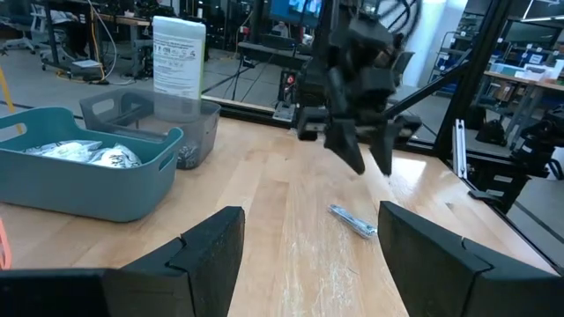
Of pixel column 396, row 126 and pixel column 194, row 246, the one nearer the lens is pixel column 194, row 246.
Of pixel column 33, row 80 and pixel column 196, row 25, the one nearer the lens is pixel column 196, row 25.
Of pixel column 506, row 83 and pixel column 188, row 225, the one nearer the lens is pixel column 188, row 225.
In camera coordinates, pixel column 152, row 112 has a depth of 53.2 cm.
